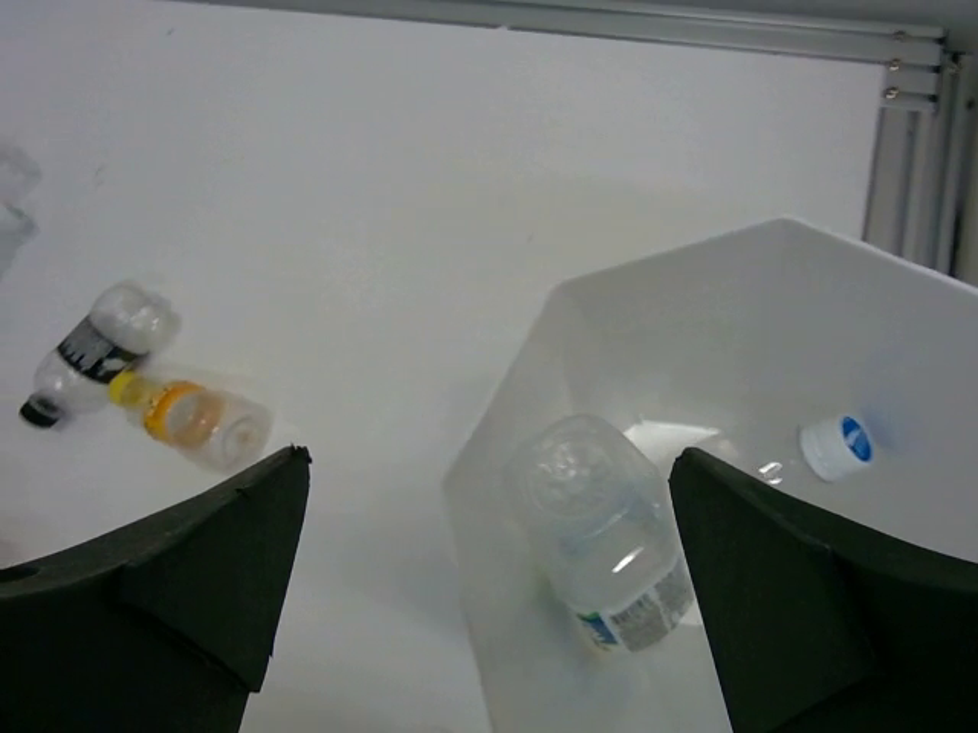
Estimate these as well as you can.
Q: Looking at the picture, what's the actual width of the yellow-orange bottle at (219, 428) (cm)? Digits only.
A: 5.9
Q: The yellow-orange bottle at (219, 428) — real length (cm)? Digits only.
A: 14.7
